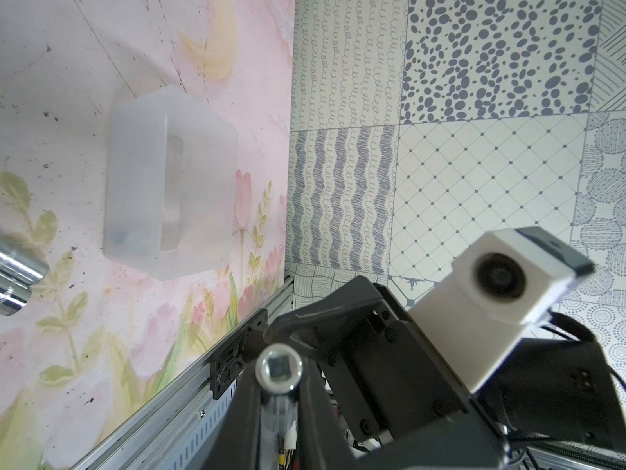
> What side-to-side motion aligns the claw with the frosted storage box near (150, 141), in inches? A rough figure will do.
The horizontal offset in the image from the tool tip to the frosted storage box near (150, 141) is 4 in to the left.
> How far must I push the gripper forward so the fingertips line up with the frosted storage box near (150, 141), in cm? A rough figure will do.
Depth-wise, along the approach, the frosted storage box near (150, 141) lies in front of the fingers by 15 cm.
